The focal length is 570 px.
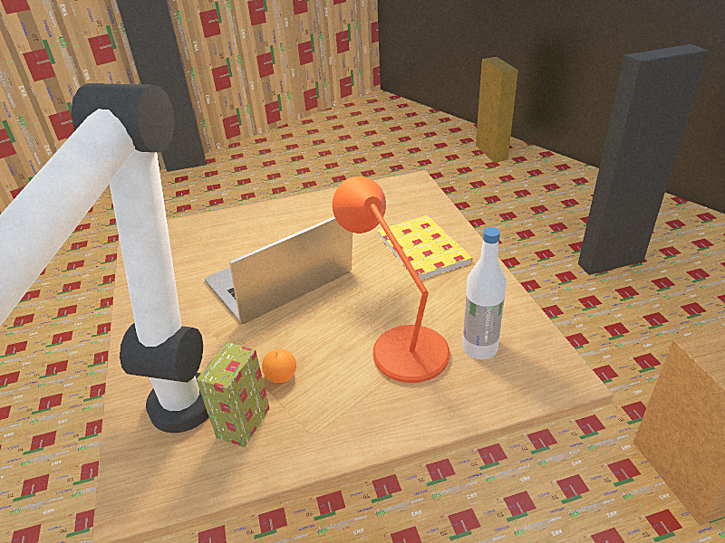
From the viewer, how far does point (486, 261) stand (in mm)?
1077

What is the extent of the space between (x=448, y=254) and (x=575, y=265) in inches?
59.78

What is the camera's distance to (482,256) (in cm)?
107.8

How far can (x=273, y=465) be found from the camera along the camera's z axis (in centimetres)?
103.0

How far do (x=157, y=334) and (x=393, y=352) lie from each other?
48.1 centimetres

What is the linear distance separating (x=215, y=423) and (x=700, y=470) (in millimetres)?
1436

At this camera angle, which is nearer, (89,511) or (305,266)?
(305,266)

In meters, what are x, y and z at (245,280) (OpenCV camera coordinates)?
(-0.256, 0.019, 1.242)

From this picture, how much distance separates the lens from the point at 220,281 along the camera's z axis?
144.5 centimetres

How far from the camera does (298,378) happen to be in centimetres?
119.0

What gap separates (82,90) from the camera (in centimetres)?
85.1

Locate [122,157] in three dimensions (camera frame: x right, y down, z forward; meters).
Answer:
(-0.350, -0.168, 0.832)

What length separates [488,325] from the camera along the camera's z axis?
1.145 m

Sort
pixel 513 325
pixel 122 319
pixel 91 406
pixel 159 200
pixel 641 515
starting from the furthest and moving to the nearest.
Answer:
pixel 91 406, pixel 641 515, pixel 122 319, pixel 513 325, pixel 159 200

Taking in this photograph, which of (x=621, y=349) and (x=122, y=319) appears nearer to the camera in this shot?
(x=122, y=319)

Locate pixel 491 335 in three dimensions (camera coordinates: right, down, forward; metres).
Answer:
(0.264, 0.131, 1.165)

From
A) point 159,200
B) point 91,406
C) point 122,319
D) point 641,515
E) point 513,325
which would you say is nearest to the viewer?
point 159,200

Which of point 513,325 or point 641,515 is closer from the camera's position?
point 513,325

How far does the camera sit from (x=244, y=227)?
1.664 m

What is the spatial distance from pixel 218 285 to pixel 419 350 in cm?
54.8

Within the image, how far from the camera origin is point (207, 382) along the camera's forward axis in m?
0.974

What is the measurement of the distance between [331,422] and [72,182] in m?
0.626

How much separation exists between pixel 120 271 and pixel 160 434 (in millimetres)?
589
